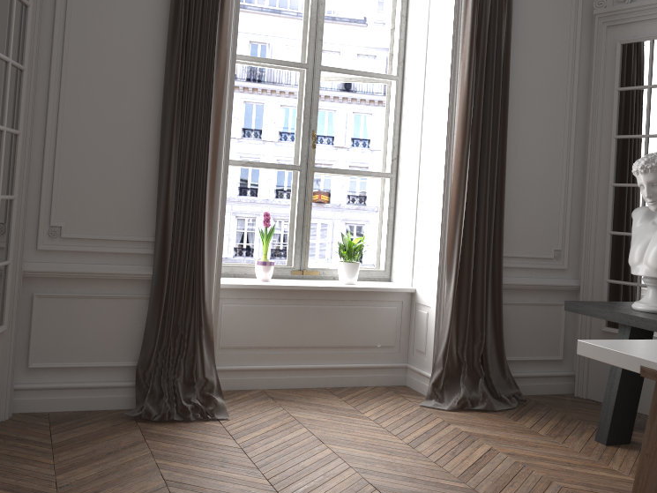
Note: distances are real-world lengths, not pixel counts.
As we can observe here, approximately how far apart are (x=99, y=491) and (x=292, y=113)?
575 cm

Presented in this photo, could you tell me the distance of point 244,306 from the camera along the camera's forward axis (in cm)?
515

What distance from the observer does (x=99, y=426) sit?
4.19 meters

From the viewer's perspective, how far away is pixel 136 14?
14.5 ft

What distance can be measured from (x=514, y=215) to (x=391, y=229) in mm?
919

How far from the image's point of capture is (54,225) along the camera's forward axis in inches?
171

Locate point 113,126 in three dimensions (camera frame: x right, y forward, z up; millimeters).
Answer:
(-1230, 4418, 686)

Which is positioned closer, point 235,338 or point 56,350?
point 56,350

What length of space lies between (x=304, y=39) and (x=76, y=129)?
6.50 ft

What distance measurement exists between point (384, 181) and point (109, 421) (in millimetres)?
2719

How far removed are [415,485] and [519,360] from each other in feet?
7.01

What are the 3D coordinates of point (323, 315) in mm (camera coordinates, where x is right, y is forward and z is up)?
(-36, 5351, -463)

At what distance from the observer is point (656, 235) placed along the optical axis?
445 centimetres

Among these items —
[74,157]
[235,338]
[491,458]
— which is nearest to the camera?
[491,458]

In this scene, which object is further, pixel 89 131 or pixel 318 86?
pixel 318 86

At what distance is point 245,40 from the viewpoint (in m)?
8.25

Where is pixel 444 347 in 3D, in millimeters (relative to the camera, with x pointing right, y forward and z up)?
(753, 5115, -651)

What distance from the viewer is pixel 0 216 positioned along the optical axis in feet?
12.6

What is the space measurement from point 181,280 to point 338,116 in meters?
4.48

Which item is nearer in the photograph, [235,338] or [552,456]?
[552,456]

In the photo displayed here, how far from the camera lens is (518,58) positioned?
17.6ft

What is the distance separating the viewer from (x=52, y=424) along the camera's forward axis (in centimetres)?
417

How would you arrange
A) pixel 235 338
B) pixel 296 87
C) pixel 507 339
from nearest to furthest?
pixel 235 338
pixel 507 339
pixel 296 87
